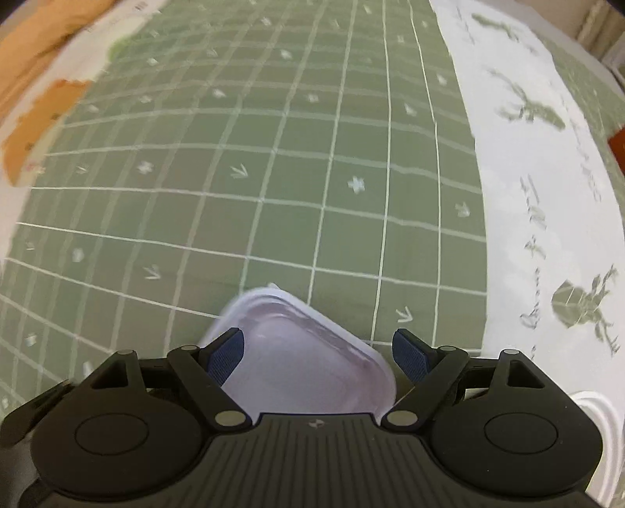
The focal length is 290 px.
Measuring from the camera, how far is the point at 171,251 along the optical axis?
21.6 centimetres

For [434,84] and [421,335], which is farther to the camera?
[434,84]

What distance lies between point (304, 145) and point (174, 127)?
14.2 cm

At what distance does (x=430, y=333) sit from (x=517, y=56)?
0.54 metres

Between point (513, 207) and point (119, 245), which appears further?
point (513, 207)

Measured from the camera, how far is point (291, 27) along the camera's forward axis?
31.1 centimetres

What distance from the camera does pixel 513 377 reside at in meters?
0.07

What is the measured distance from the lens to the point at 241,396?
18.7cm

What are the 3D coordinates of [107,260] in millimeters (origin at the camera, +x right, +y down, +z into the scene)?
(-188, -3, 212)

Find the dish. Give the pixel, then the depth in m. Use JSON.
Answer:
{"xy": [304, 367], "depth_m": 0.181}

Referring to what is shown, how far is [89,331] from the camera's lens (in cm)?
19.4

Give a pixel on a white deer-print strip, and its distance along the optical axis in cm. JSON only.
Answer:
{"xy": [547, 195], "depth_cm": 24.9}

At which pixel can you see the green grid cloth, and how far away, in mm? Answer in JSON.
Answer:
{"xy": [312, 156], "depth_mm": 243}

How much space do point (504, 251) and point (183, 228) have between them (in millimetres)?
283

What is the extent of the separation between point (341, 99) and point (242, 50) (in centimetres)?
16.2

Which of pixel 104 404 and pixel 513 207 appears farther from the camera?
pixel 513 207

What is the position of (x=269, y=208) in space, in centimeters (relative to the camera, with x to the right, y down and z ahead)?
(-3.8, -4.4, 22.8)

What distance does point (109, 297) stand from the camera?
203 millimetres

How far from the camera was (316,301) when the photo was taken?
0.689 feet

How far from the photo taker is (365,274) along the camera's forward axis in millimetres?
217
